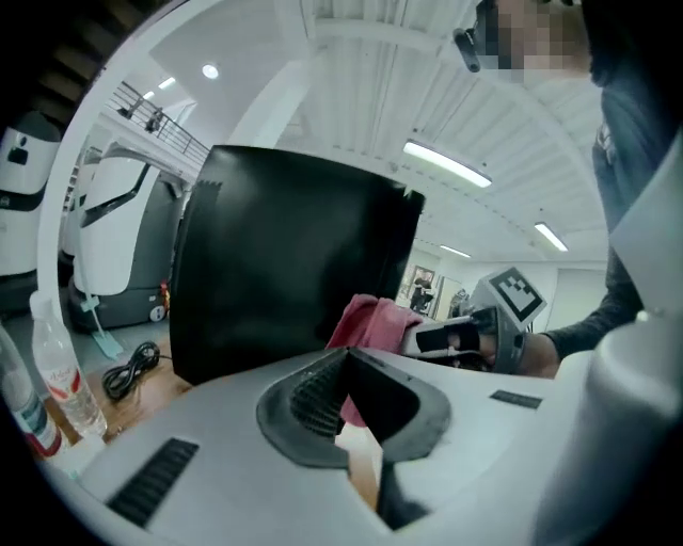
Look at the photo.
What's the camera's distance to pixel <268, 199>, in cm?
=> 22.0 centimetres
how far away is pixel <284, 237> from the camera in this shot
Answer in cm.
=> 22.6 centimetres
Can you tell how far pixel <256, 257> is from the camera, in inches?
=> 9.0 inches
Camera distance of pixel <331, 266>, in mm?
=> 233 millimetres
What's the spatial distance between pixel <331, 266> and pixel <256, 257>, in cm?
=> 11.6 centimetres
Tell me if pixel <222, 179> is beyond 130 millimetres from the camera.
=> yep
